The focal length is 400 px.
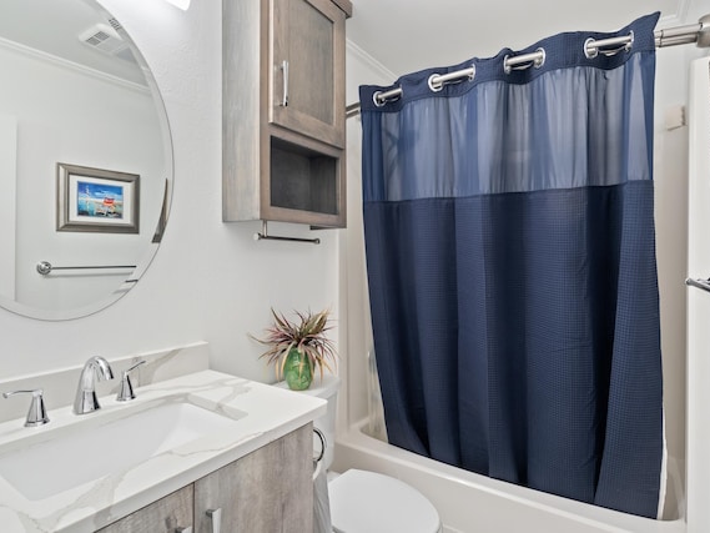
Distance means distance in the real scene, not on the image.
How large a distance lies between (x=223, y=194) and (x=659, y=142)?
1936mm

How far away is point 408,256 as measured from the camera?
1842mm

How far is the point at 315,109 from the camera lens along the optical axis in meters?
1.51

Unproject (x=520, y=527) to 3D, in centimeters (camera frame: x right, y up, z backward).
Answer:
(59, -93, -142)

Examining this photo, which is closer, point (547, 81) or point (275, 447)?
point (275, 447)

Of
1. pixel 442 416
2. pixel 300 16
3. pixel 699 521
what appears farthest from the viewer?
pixel 442 416

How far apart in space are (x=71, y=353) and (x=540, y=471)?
1.62 meters

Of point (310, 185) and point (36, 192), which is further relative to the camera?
point (310, 185)

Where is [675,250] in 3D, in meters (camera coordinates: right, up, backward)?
(1.47, 0.07, -1.82)

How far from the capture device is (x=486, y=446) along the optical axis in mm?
1655

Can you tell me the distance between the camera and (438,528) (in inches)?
47.7

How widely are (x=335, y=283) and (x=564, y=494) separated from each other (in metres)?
1.26

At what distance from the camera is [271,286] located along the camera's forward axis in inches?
62.5

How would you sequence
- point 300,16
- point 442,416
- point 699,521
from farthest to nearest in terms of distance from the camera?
point 442,416, point 300,16, point 699,521

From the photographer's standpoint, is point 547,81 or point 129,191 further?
point 547,81

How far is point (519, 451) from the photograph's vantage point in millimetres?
1621

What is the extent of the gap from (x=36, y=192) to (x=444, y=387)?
156cm

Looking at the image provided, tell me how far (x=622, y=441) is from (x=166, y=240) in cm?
165

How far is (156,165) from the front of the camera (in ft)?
3.93

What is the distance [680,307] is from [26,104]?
2498mm

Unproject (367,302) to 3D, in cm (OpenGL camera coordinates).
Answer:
(7, -19, -211)

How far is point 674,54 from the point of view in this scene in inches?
72.3

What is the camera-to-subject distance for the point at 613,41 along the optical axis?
4.49 feet
